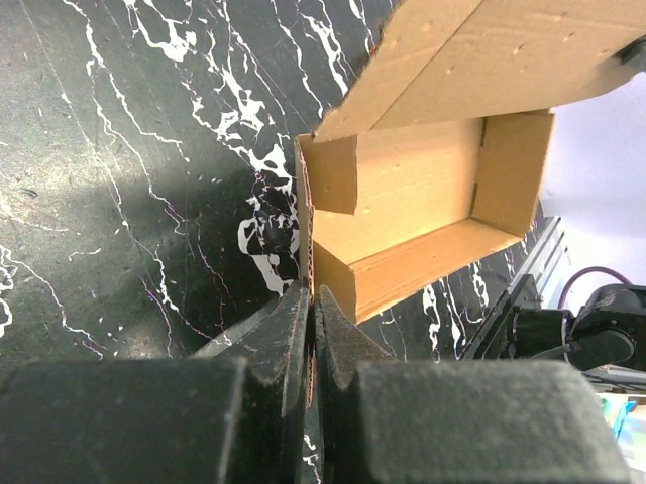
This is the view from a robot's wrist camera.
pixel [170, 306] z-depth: 19 cm
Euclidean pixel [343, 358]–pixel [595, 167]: 69 cm
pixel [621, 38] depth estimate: 18 cm
